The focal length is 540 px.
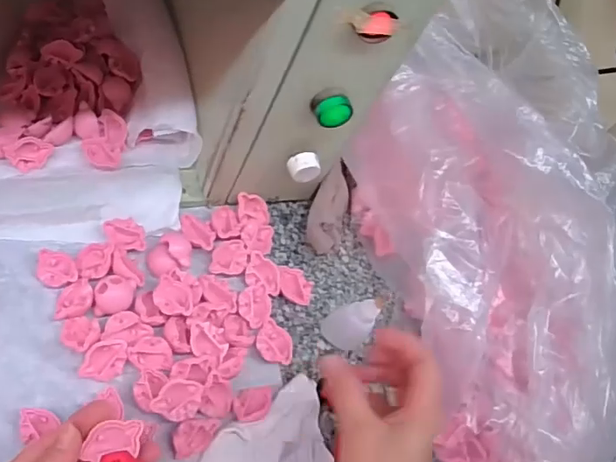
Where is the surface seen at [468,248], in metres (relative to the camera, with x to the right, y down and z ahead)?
(0.119, 0.008, 0.385)

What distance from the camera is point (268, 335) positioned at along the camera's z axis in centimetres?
41.2

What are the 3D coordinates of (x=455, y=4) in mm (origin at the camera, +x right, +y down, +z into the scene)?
(170, -237, 519)

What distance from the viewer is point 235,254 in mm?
436

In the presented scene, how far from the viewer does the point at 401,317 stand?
1.629 feet

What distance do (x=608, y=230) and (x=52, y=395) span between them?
45.4 centimetres

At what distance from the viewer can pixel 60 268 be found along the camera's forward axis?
0.37 metres

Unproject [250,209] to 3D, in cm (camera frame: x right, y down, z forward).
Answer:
(-4.9, -1.8, 46.5)

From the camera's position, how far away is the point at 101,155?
0.42 metres

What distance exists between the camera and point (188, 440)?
347mm

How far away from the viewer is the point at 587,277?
417mm

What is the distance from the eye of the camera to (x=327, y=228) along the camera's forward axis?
1.545ft

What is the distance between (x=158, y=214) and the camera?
0.42m
